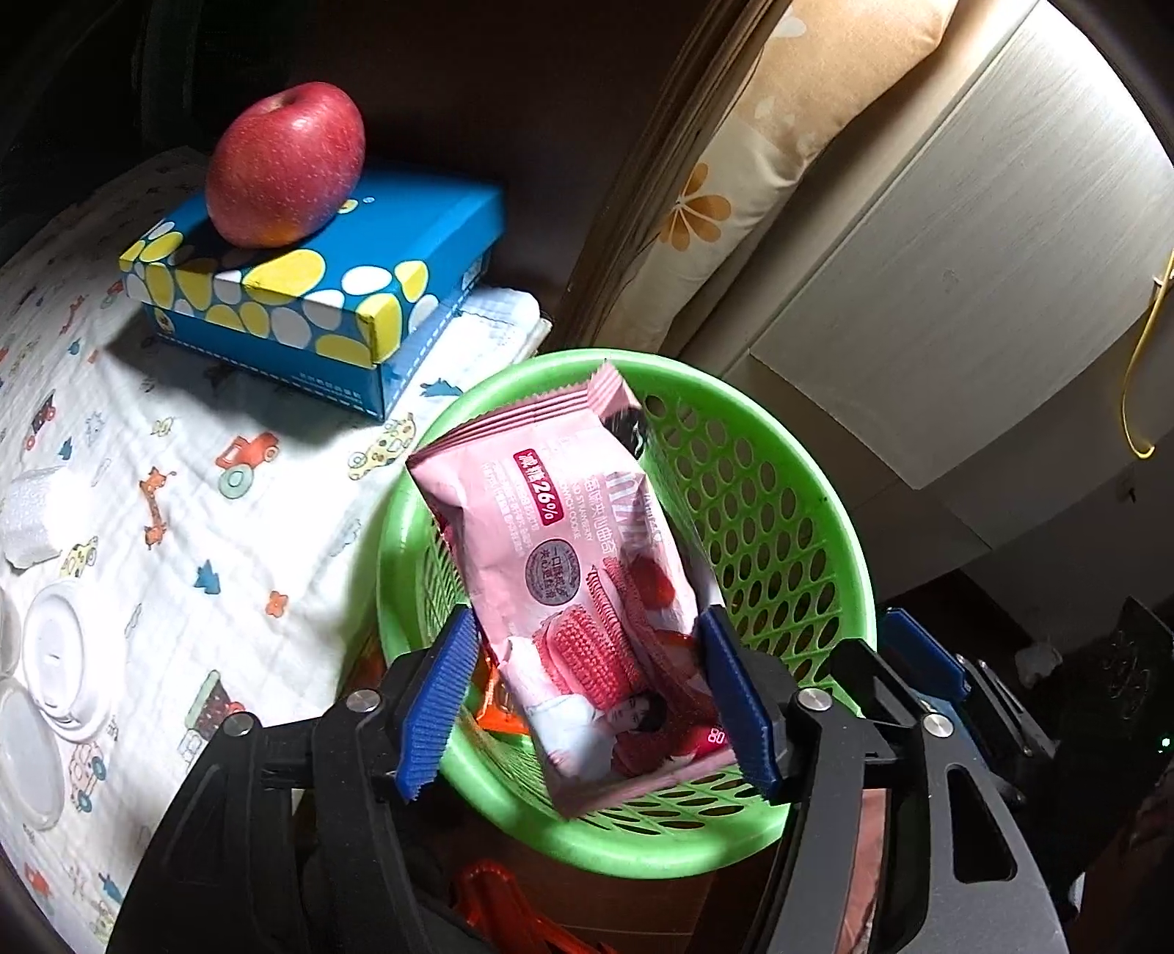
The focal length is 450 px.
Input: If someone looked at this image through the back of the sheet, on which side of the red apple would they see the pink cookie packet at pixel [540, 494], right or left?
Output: left
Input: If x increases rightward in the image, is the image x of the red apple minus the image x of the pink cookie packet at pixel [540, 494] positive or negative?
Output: negative
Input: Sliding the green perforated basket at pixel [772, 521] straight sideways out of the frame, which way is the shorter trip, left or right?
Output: right
